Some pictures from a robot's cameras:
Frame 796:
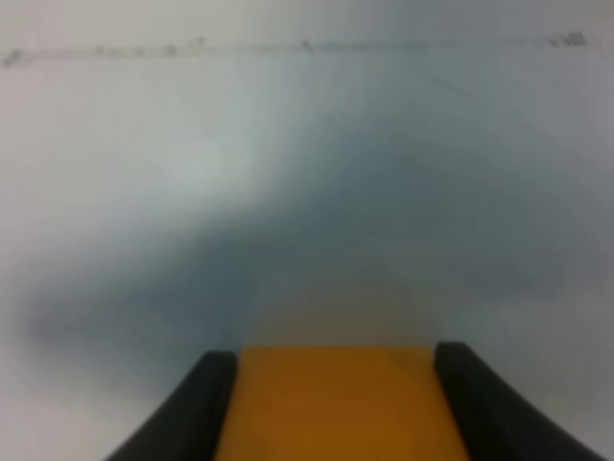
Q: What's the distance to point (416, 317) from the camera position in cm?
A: That's 12.1 cm.
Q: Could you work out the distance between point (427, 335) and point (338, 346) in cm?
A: Around 1.9 cm.
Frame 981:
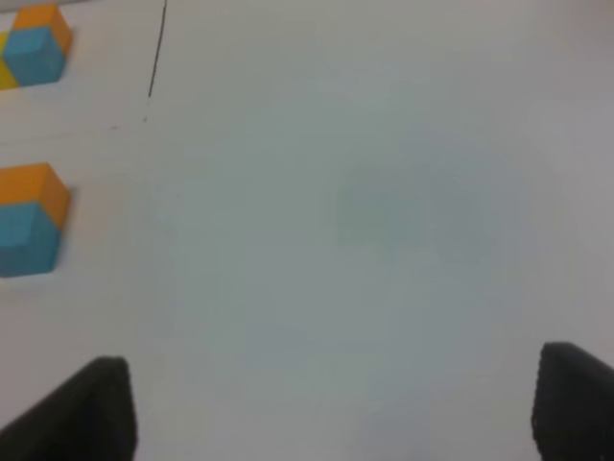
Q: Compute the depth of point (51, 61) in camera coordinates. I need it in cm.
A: That's 58.9 cm.
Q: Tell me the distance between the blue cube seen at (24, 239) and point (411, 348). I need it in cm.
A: My estimate is 28.0 cm.
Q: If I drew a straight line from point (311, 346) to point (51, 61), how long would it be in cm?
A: ~41.5 cm
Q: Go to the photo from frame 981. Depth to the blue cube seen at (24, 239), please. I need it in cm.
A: I'd estimate 41.5 cm.
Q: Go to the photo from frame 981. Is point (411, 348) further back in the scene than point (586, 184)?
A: no
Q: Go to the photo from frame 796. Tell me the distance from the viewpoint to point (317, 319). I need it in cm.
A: That's 12.2 cm.
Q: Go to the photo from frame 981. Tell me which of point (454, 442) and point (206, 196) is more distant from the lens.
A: Point (206, 196), I'd say.
